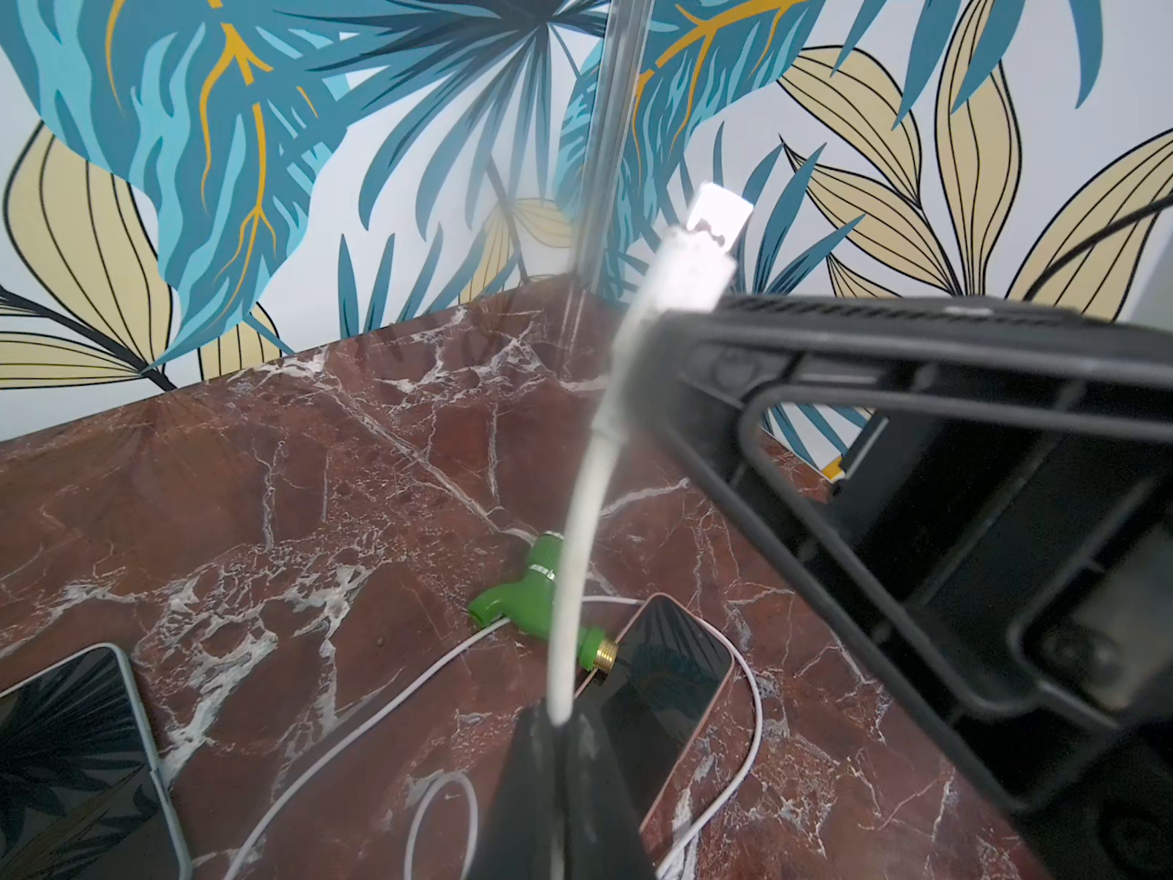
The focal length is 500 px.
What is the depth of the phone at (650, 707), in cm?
32.2
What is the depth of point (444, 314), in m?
0.61
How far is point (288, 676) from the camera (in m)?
0.32
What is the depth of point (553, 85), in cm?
57.1
